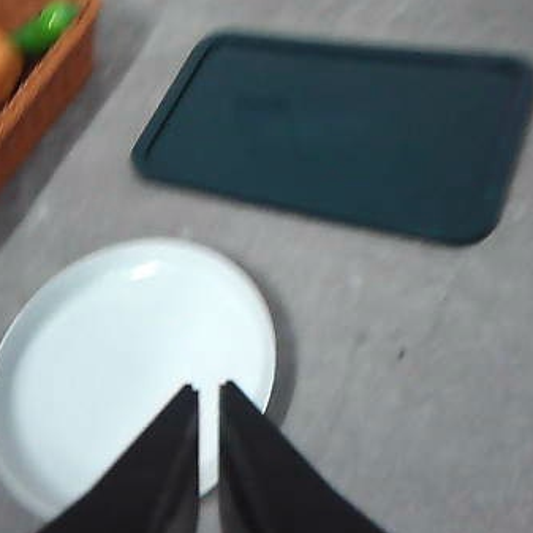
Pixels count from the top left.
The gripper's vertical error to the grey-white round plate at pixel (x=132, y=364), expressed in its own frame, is 16.7cm down.
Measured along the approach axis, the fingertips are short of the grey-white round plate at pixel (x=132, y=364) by 28.5cm.
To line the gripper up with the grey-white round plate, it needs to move 4.7cm to the left.
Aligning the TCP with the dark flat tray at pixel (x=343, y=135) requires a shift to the right.
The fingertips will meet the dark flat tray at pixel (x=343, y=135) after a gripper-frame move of 9.8cm to the right, 4.5cm down and 39.3cm forward.
